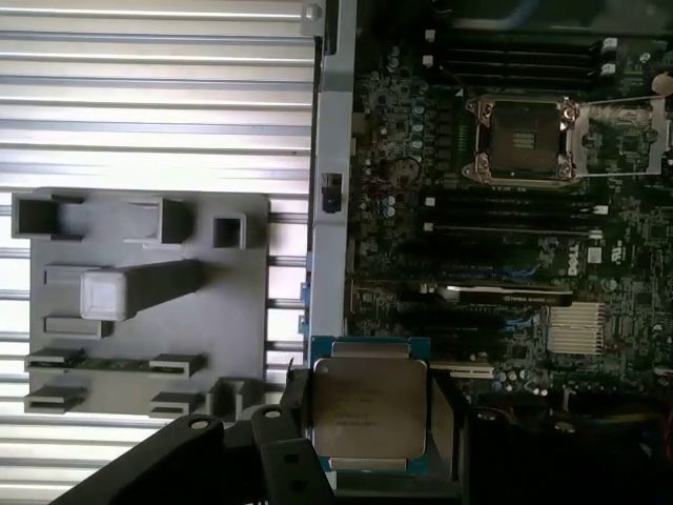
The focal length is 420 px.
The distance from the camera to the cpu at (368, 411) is 0.156 m.
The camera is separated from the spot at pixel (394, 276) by 0.360 m.
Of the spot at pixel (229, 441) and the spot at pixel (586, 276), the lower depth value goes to the spot at pixel (229, 441).
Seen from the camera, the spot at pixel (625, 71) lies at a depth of 0.350 m.
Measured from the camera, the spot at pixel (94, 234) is 0.378 m away.
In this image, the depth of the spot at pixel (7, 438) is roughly 0.396 m.
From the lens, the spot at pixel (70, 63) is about 0.378 m away.
